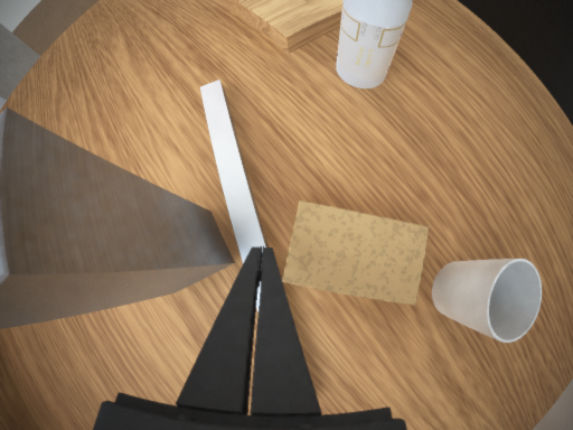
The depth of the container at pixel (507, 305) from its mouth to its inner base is 2.9 in.
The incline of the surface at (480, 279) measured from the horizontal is 89 deg.
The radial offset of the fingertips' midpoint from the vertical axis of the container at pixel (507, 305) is 6.0 in.
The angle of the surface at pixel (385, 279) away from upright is 90 deg.
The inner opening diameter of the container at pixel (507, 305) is 1.8 in.
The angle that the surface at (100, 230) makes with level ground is 90 deg.
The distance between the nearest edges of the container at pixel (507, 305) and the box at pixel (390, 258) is 1.1 in.
